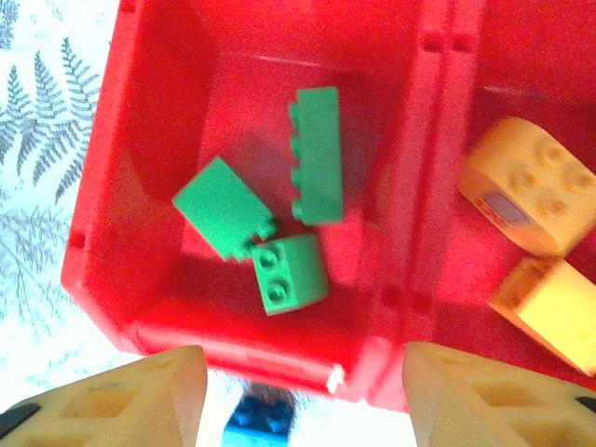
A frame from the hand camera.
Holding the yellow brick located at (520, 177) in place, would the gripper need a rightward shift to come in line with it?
yes

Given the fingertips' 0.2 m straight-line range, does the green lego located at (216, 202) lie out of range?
no

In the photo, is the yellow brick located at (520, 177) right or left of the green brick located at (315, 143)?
right

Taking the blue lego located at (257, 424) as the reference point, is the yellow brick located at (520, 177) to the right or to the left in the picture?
right

